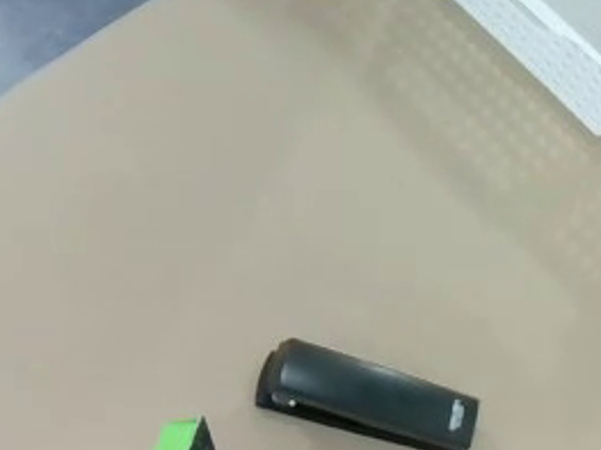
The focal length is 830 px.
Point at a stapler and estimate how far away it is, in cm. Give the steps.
Location: (366, 396)
Edge pixels: (261, 369), (473, 425)
Apparent span = √((473 − 261)² + (425 − 369)²) = 219 px
Actual span ≈ 11.6 cm
Depth = focal length × actual span / apparent span = 830 × 11.6 / 219 = 44.0 cm
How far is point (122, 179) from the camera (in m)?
0.50
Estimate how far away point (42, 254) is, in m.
0.47
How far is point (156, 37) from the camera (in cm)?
54.2
